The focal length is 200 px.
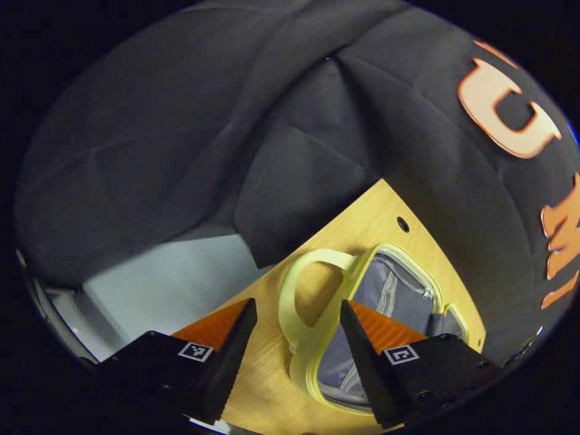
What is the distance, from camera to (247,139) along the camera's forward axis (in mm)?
641

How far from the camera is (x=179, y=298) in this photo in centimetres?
77.2

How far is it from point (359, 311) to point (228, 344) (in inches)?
3.61

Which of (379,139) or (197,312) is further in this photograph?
(197,312)

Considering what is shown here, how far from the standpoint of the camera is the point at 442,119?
1.148 ft

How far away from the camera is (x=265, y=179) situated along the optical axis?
769 mm

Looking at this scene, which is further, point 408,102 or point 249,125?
point 249,125

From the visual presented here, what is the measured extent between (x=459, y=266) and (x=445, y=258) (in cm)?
9.6

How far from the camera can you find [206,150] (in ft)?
1.875

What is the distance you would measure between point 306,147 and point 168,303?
3.348ft

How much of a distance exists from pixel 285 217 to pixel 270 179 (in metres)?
0.197

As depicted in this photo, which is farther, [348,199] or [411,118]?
[348,199]

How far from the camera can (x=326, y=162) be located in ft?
2.197

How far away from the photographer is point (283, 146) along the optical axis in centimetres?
67.2

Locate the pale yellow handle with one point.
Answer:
[302,290]

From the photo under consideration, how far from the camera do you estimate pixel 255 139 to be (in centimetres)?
66.1

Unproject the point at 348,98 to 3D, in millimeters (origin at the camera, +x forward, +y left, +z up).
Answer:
(510, -186, 455)

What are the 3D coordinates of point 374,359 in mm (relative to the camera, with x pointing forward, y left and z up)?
(60, -38, -76)
